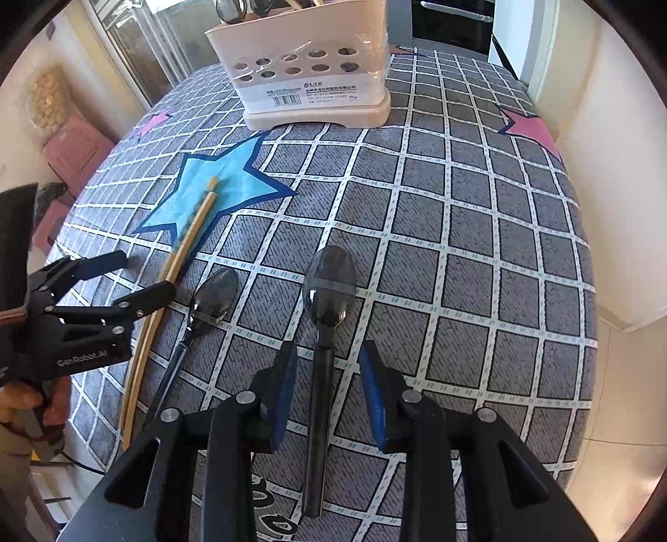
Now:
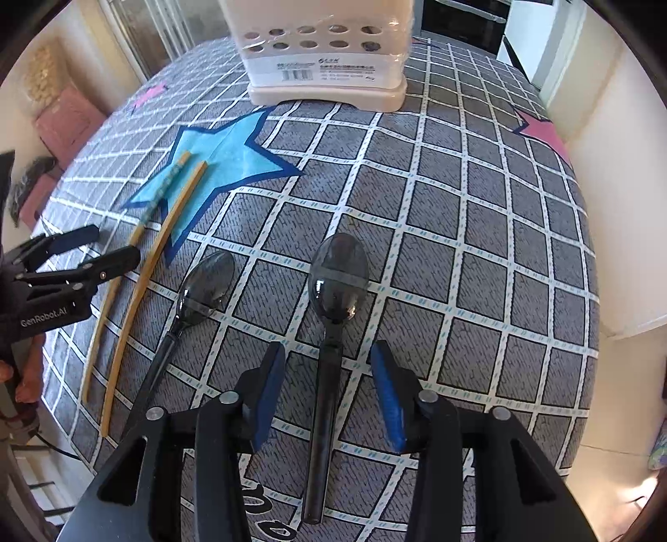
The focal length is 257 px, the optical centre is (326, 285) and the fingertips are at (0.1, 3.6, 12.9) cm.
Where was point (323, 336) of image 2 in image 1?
[316, 339]
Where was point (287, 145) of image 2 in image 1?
[282, 167]
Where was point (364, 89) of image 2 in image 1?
[349, 107]
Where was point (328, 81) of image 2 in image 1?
[315, 103]
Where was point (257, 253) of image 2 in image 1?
[257, 268]
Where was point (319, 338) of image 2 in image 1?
[313, 341]
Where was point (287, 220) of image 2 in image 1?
[283, 237]
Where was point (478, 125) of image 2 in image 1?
[463, 130]
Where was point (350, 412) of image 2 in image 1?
[343, 409]
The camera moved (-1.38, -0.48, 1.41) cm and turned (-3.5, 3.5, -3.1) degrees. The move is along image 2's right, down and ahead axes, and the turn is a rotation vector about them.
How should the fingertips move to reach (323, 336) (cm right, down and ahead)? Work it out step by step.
Match in image 1: (316, 339)
Lens distortion: small
Without the rotation = (316, 339) rotated by (3.5, -3.5, 3.1) degrees = (298, 322)
Shift in x = 298 - 323 = -25 px
Pixels from centre = 298 - 326 = -28 px
Depth = (focal length · move right - pixels from centre · move ahead) / shift = (257 · (-1.38) - (-28) · 1.41) / (-25) = (-354.66 - (-39.48)) / (-25) = -315.18 / (-25) = 12.6 cm
Right of the camera = (x - centre x) · depth / focal length = (323 - 326) · 12.6 / 257 = -0.1 cm
Down from the camera = (y - centre y) · depth / focal length = (336 - 285) · 12.6 / 257 = 2.5 cm
Offset = (right, down, depth) - fingertips = (-0.1, 2.5, 12.6) - (0.1, 3.6, 12.9) = (-0.2, -1.1, -0.3) cm
Between the fingers? maybe
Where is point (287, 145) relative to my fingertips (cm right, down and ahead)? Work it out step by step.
Match in image 1: (282, 167)
Lens distortion: significant, but it mostly cancels in the depth
Without the rotation = (282, 167) rotated by (3.5, -3.5, 3.1) degrees = (271, 143)
Shift in x = 271 - 287 = -16 px
Pixels from centre = 271 - 326 = -55 px
Depth = (focal length · move right - pixels from centre · move ahead) / shift = (257 · (-1.38) - (-55) · 1.41) / (-16) = (-354.66 - (-77.55)) / (-16) = -277.11 / (-16) = 17.3 cm
Right of the camera ≈ -2.9 cm
Down from the camera ≈ -10.6 cm
Offset = (right, down, depth) - fingertips = (-2.9, -10.6, 17.3) - (0.1, 3.6, 12.9) = (-3.0, -14.2, 4.4) cm
Between the fingers? no
